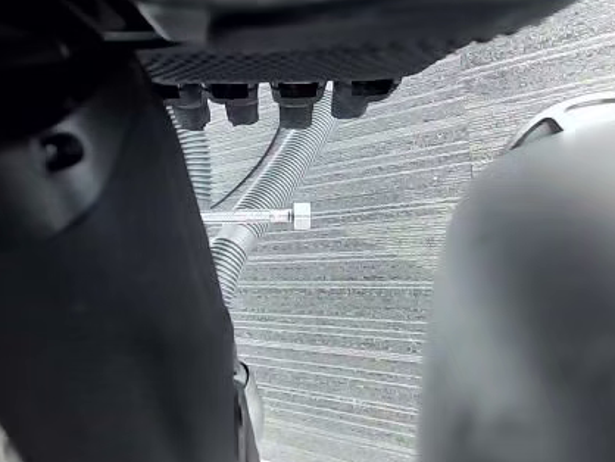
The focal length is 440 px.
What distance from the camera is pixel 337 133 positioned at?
716mm

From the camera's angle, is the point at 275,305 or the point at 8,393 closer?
the point at 8,393

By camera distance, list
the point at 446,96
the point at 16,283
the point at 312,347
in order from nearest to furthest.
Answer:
the point at 16,283
the point at 446,96
the point at 312,347

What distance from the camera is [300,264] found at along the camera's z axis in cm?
80.0

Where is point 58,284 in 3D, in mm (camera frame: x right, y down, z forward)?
(-29, 6, 49)

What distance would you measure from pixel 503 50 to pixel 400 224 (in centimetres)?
27.0

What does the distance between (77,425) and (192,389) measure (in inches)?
0.62

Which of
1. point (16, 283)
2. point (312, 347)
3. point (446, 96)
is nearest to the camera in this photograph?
point (16, 283)

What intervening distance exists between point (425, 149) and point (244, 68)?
61.7 cm

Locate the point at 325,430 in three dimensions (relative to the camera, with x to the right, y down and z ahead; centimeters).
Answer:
(3.2, 36.4, 83.8)

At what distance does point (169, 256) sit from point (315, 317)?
76.3 centimetres

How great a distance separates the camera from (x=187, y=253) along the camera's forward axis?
0.06 m

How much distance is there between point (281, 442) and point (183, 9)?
95.6cm

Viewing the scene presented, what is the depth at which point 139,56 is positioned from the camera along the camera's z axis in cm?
6.0

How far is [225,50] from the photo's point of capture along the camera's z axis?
0.210 feet

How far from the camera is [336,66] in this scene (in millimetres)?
75

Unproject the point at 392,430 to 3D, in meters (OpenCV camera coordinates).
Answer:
(0.139, 0.330, 0.772)

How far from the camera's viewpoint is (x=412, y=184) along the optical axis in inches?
26.57

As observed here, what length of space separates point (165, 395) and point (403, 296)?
681 mm

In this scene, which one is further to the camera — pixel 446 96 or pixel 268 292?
pixel 268 292

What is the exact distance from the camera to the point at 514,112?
1.937 feet

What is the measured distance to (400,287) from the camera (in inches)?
28.23
